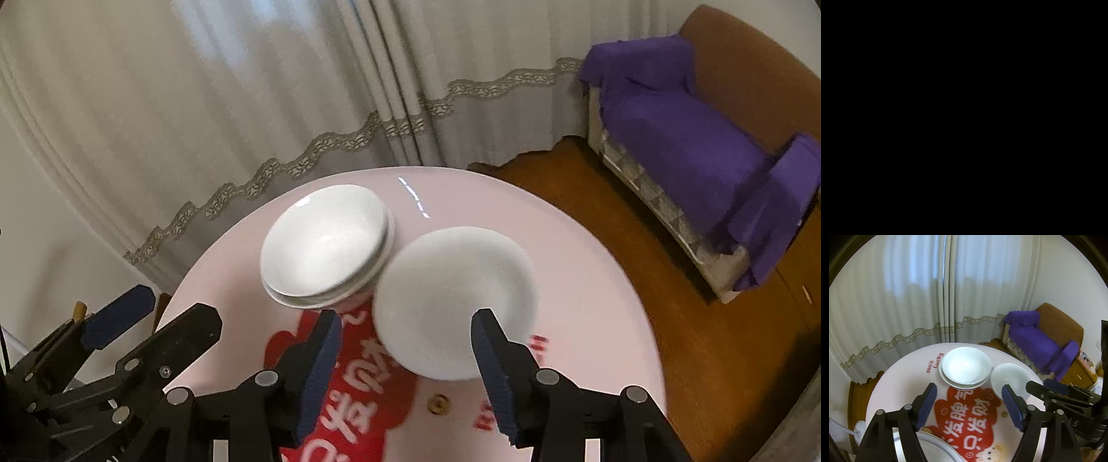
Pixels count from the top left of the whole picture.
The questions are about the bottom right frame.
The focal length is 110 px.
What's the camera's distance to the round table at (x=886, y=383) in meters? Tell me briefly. About 0.262 meters from the camera.
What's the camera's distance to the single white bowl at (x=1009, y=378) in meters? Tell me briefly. About 0.301 meters from the camera.
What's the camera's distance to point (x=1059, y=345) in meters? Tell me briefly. About 1.044 meters from the camera.
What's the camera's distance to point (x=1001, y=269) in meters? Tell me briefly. About 0.829 meters from the camera.
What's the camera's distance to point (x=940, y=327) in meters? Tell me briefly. About 1.034 meters from the camera.
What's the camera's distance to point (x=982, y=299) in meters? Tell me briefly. About 1.038 meters from the camera.
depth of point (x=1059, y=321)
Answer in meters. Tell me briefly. About 0.992 meters.
